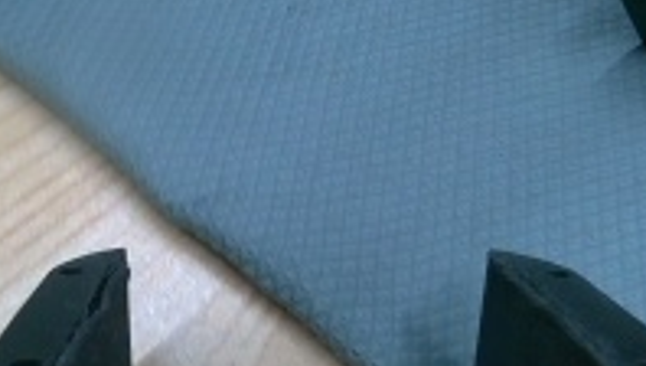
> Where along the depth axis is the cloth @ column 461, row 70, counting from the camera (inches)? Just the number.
5.8
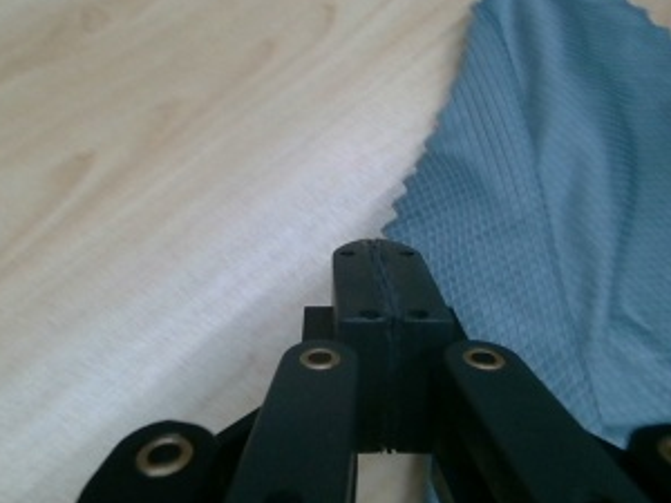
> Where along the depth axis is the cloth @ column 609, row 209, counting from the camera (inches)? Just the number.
6.7
